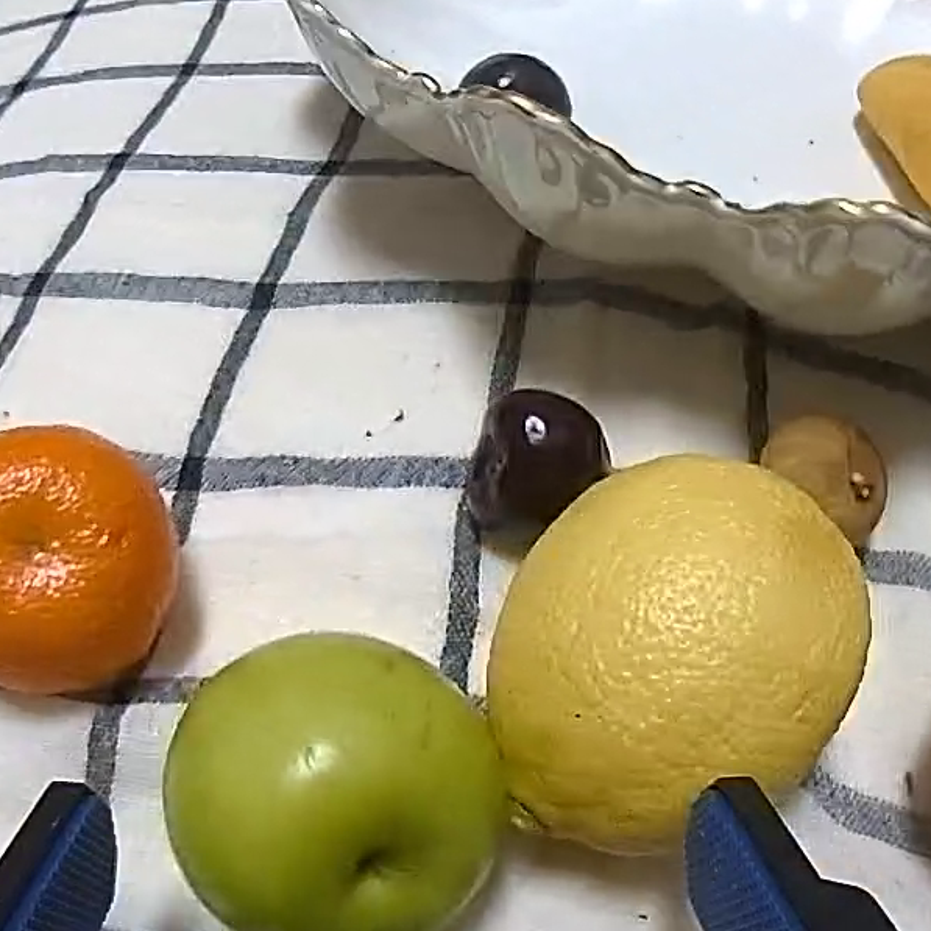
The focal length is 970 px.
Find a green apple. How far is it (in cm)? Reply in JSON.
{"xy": [332, 816], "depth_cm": 11.6}
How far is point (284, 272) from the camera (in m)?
0.228
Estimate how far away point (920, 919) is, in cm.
13.7
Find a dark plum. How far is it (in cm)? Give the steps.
Location: (535, 453)
Edges: (469, 509), (584, 407)
Size in pixels = sqrt((584 - 469)^2 + (509 - 407)^2) = 154 px
True size ≈ 2.8 cm
Depth = focal length * true size / size in pixels = 970 * 2.8 / 154 = 17.6 cm
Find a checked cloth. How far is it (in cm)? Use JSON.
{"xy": [134, 240], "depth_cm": 23.8}
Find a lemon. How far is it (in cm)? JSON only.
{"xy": [679, 651], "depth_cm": 11.8}
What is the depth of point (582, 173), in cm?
15.5
